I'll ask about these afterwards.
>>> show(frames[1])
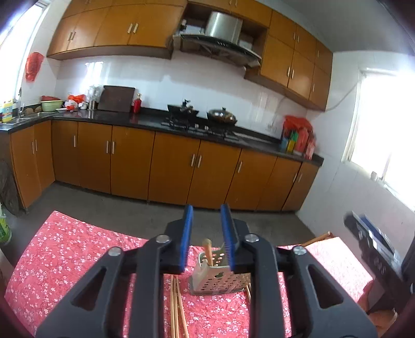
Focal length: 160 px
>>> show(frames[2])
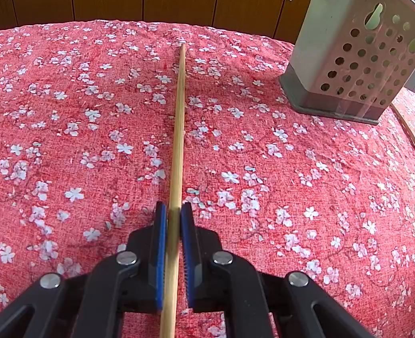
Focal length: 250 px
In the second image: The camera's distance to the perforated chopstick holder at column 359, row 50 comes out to 15.8 cm.
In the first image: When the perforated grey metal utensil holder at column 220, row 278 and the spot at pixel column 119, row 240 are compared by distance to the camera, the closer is the perforated grey metal utensil holder at column 220, row 278.
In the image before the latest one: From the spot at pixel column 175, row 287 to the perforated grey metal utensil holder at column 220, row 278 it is 11.8 cm.
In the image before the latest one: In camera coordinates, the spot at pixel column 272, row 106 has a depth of 187.3 cm.
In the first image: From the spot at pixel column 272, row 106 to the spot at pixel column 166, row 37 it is 153.1 cm.
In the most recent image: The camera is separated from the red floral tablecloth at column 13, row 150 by 12.9 cm.
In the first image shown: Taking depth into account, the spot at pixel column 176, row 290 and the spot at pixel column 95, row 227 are 28.1 cm apart.
